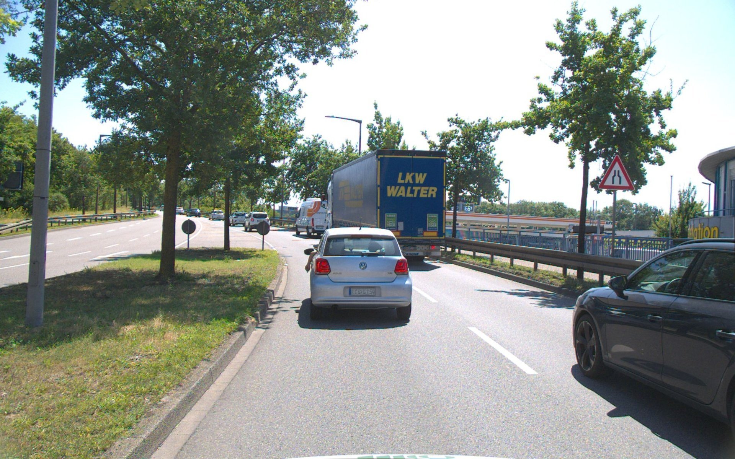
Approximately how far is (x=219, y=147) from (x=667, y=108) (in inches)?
437

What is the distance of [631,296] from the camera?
566 cm

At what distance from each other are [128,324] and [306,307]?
12.0ft

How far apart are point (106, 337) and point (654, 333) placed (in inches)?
236

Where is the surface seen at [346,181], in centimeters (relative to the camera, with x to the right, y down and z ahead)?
(-132, -204, 3004)

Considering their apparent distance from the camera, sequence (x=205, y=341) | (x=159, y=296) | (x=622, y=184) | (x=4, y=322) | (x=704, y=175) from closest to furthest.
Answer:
(x=205, y=341), (x=4, y=322), (x=159, y=296), (x=622, y=184), (x=704, y=175)

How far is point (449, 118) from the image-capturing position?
27438 mm

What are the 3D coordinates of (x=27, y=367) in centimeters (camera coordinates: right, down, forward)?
(-340, 133, 607)

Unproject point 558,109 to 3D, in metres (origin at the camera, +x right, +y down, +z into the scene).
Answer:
(4.28, -2.57, 14.33)

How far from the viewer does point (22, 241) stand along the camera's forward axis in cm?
3469

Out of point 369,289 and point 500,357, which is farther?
point 369,289

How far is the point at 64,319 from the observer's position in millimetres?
8670

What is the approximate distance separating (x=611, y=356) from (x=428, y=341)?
2680mm

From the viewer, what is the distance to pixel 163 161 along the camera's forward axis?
675 inches

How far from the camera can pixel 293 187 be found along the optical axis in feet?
212

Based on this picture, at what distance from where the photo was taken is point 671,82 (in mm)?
15689

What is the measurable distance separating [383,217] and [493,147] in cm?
924

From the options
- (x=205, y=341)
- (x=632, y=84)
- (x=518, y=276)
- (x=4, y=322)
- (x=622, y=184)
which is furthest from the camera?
(x=518, y=276)

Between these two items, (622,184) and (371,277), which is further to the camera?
(622,184)

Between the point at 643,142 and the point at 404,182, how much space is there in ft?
31.2

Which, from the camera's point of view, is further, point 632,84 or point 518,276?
point 518,276

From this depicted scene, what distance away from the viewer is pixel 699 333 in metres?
4.45

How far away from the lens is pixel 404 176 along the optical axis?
22095 millimetres
